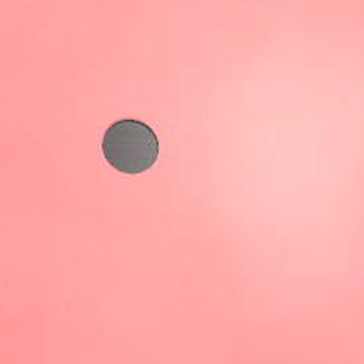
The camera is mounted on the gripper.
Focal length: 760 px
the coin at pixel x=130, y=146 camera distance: 28.2 centimeters
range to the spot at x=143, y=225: 29.4 centimeters
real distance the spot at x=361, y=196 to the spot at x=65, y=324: 12.8 centimeters
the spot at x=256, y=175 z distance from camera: 28.3 centimeters
